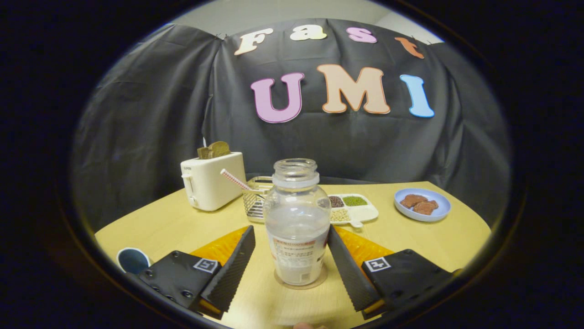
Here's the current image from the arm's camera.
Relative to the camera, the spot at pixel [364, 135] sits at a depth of 24.3 inches.
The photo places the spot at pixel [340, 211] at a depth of 13.1 inches.
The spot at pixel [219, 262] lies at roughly 2.7 inches from the camera.
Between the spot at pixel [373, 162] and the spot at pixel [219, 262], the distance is 28.0 inches.
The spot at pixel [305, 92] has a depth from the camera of 25.4 inches.
